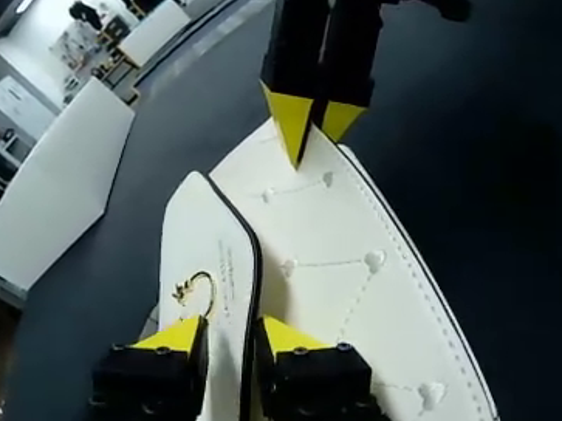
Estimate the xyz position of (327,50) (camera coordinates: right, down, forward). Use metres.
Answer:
(0.024, -0.075, 0.141)

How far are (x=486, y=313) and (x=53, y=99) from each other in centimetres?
575.1

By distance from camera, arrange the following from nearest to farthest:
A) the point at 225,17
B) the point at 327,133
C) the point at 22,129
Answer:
the point at 327,133 → the point at 225,17 → the point at 22,129

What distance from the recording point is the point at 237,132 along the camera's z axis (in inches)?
13.69

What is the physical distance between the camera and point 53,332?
34.3 centimetres

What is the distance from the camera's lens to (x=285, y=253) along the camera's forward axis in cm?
14.0

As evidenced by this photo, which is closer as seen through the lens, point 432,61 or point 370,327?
point 370,327

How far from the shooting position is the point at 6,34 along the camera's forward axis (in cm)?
355.3

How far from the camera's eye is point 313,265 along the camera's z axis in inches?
4.99

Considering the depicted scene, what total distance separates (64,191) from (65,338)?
8.59 inches

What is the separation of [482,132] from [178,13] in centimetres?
150.5

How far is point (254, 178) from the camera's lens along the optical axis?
17.7 centimetres

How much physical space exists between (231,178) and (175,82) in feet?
1.94

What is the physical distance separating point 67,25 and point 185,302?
237.34 inches

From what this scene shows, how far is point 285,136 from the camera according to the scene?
0.16 m

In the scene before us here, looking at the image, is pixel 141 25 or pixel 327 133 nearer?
pixel 327 133

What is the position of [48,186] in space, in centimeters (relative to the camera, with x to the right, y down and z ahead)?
(-33.7, -3.5, 39.2)

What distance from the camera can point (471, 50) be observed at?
210mm

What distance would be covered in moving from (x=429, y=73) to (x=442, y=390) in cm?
23.0

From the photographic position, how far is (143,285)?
28.1 cm

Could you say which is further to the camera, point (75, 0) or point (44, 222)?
point (75, 0)

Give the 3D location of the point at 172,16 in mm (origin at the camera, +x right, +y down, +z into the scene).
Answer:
(-469, -904, 1264)

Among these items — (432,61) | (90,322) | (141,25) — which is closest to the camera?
(432,61)
